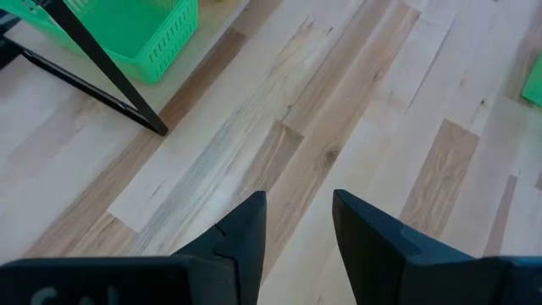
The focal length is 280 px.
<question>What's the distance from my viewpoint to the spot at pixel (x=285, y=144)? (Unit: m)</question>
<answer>0.316 meters</answer>
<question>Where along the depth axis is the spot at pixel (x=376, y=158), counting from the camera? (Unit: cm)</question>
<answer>31.4 centimeters</answer>
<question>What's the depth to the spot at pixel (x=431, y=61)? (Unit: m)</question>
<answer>0.363 meters</answer>
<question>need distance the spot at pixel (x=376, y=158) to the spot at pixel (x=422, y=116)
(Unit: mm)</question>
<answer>84 millimeters</answer>
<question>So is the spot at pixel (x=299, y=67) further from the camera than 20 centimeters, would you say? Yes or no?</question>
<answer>yes</answer>
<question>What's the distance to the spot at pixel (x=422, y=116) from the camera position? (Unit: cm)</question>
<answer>33.4 centimeters</answer>
